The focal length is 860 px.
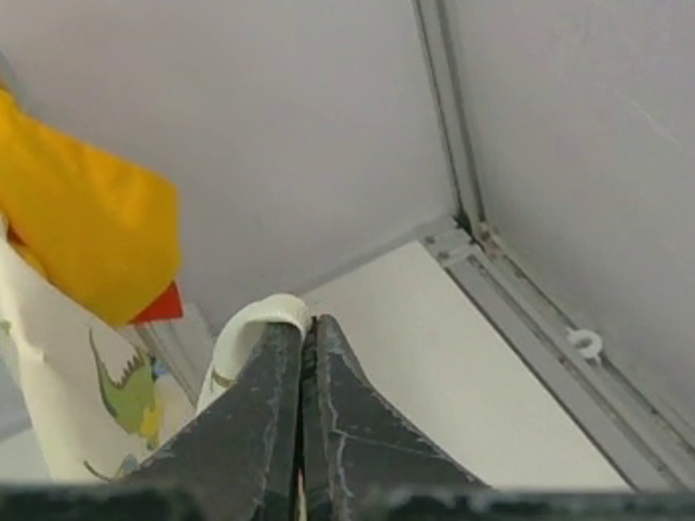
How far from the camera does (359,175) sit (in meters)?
0.857

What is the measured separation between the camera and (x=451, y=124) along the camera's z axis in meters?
0.847

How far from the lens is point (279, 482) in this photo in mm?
78

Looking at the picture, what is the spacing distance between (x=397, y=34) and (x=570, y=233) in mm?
238

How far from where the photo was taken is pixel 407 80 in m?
0.817

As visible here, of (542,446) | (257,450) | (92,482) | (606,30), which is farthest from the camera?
(542,446)

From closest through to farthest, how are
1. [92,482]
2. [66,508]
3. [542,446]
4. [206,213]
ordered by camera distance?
[66,508] < [92,482] < [542,446] < [206,213]

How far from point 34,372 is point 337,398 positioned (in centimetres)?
27.6

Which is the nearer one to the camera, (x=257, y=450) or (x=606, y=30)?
(x=257, y=450)

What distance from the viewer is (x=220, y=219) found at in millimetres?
819

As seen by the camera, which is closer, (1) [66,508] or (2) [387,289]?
(1) [66,508]

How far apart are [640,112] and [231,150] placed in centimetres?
37.0

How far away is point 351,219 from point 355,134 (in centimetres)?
9.6

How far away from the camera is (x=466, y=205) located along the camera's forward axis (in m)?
0.913

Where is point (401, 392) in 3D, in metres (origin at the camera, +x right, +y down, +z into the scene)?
(0.046, 0.114, 0.754)

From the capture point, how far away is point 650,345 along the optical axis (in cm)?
70.3

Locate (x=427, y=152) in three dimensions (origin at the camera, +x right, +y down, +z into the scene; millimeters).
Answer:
(80, -110, 873)

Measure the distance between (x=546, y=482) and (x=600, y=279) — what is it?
177 mm

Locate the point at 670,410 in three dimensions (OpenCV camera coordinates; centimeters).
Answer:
(25.9, 12.1, 70.8)

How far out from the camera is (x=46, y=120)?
2.293ft

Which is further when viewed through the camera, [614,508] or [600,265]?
[600,265]

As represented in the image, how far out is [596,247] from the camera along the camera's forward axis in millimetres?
708

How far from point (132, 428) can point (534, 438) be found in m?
0.383
